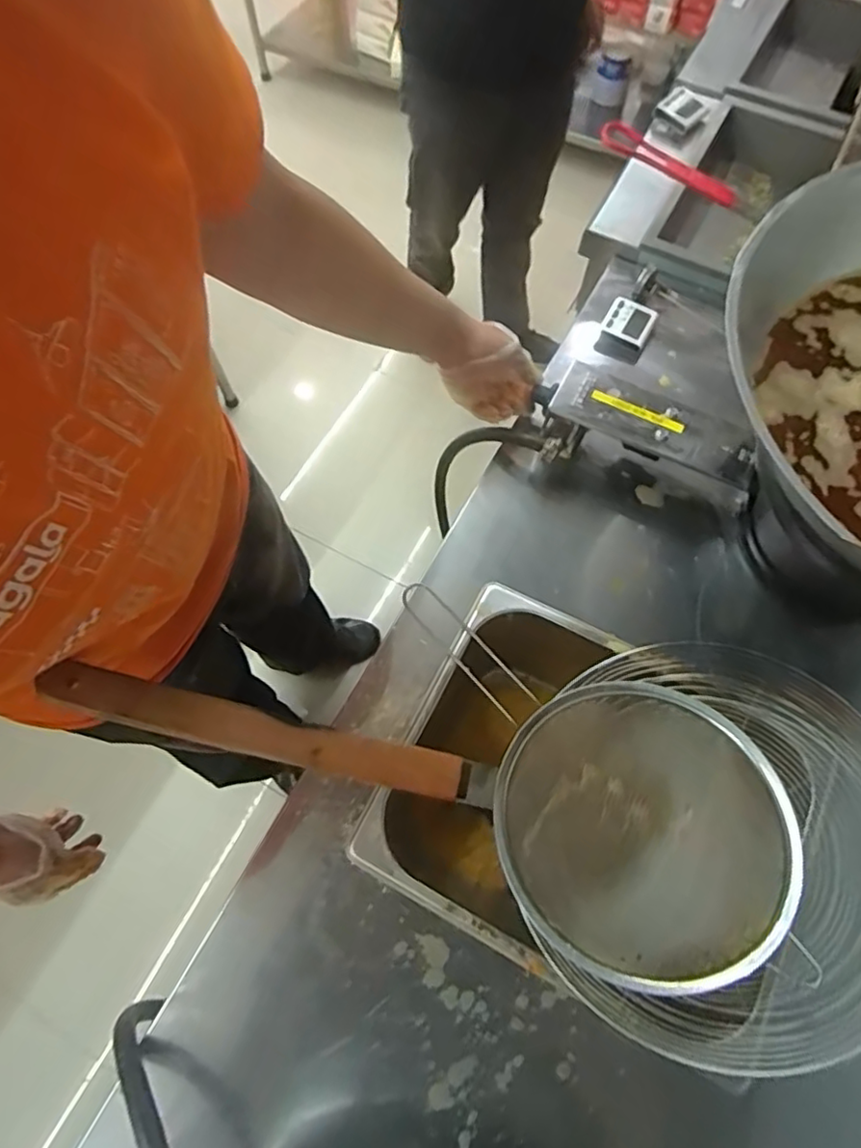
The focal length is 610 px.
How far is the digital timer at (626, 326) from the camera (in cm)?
87.2
